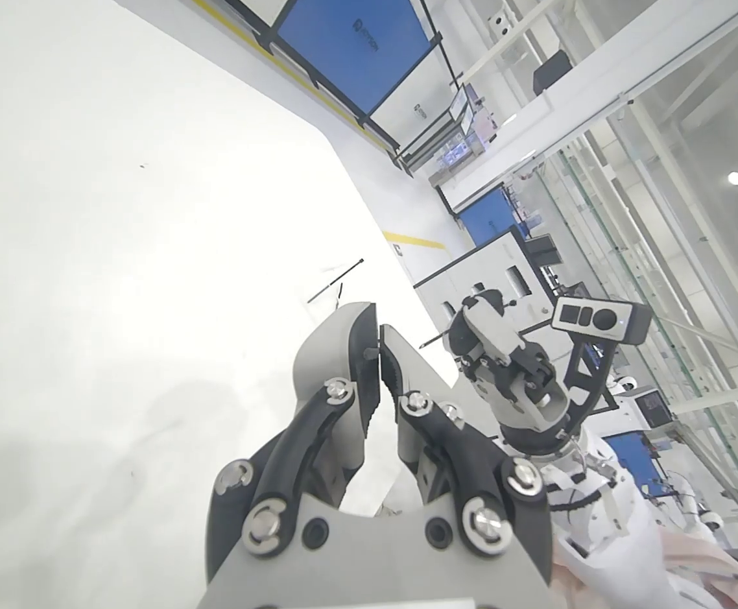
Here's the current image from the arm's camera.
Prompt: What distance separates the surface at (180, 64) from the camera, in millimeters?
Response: Roughly 339 millimeters from the viewpoint.

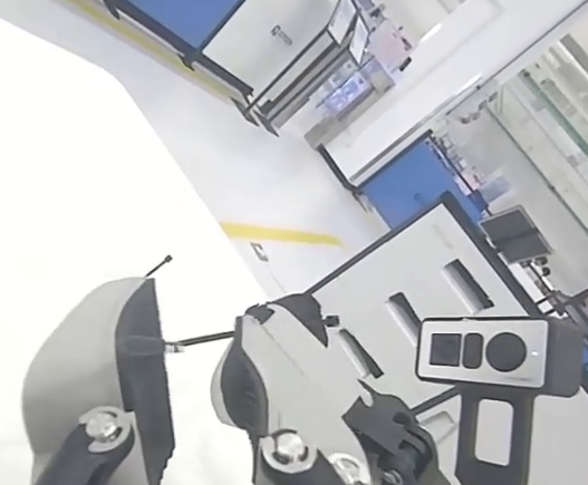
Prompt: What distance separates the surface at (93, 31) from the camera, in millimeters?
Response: Roughly 1997 millimeters from the viewpoint.

